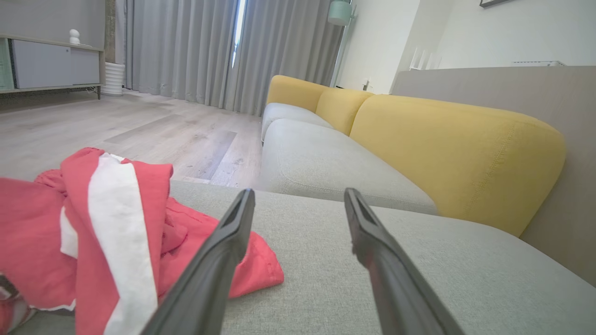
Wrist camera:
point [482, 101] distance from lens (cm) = 104
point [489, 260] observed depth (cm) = 38
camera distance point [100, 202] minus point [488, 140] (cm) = -51
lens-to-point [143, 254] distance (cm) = 17
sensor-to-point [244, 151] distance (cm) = 181
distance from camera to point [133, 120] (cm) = 188
